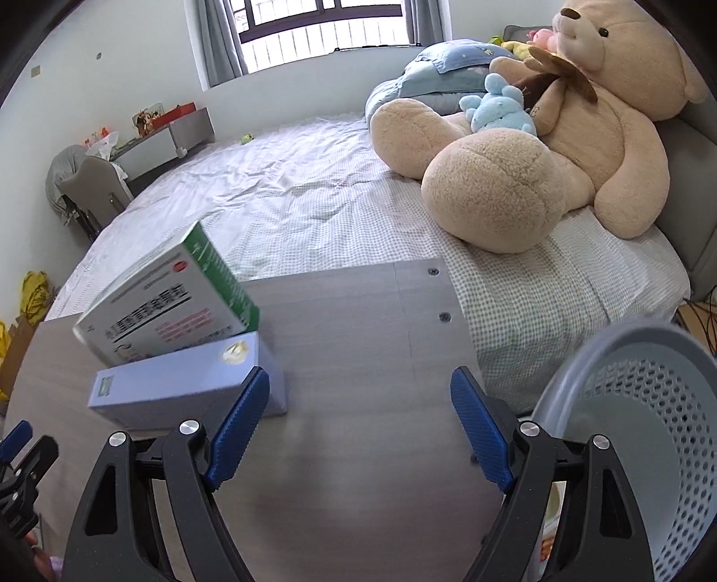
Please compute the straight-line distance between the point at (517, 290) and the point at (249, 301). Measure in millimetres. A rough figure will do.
approx. 328 millimetres

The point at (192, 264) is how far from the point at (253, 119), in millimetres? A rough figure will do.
approx. 1662 millimetres

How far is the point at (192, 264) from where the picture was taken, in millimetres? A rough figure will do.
approx. 120 millimetres

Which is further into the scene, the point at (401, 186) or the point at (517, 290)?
the point at (401, 186)

